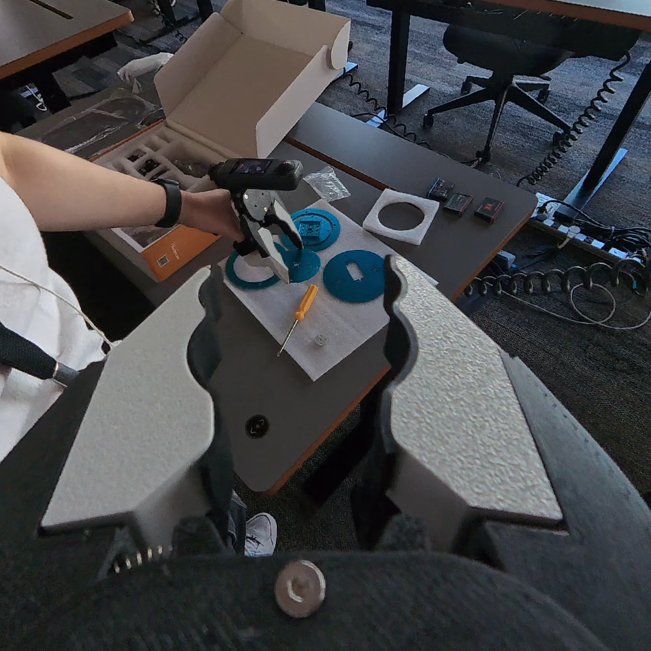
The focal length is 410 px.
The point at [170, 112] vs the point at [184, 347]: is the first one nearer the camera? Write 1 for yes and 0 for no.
0
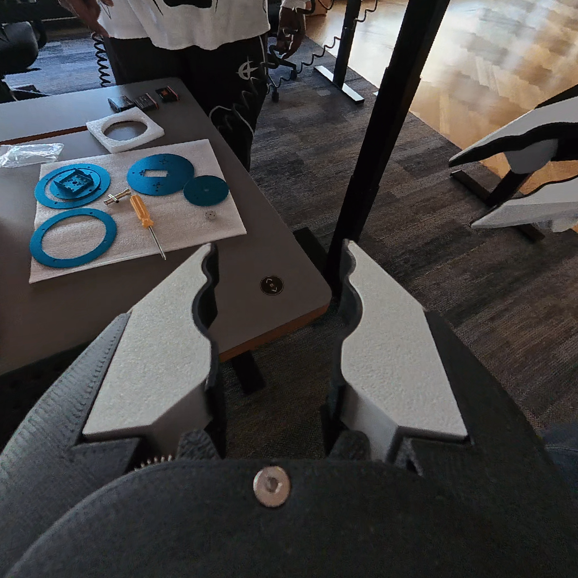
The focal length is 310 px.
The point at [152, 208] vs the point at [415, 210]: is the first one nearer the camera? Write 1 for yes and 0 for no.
1
